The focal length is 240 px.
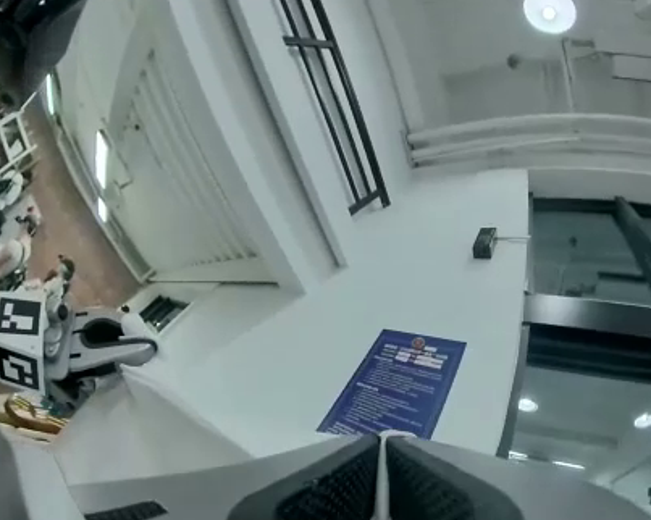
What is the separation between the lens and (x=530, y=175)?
6.872 feet

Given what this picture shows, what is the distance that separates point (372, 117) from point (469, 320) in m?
2.409

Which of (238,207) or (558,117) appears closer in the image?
(238,207)

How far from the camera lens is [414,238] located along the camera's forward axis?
144.6 centimetres

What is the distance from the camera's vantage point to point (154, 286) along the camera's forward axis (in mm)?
4825

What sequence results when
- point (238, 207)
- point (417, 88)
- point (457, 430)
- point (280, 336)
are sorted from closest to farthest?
point (457, 430) < point (280, 336) < point (238, 207) < point (417, 88)

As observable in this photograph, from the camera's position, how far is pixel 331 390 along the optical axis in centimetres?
68.4

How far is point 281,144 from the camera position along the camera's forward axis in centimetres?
130.7

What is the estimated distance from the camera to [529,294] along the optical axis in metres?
0.957

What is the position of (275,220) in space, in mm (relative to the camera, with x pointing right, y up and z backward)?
(-255, 202, -1284)

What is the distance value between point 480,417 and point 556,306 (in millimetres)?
851

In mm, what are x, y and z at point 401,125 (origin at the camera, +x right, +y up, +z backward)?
(884, 1754, -2932)

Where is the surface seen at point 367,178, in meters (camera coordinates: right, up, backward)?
(0.362, 0.754, -2.230)

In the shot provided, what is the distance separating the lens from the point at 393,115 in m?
2.778

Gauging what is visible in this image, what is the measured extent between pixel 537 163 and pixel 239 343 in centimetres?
322.5

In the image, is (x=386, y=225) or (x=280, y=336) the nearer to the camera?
(x=280, y=336)

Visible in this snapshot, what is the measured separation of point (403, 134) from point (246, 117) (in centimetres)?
239.2

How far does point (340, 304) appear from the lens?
1.119m

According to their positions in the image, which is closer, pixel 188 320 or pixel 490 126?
pixel 188 320

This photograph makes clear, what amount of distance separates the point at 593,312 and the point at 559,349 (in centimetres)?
24.5

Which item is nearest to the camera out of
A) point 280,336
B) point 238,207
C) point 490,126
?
point 280,336

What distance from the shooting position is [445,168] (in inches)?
112.20

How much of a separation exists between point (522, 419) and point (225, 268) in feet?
8.355
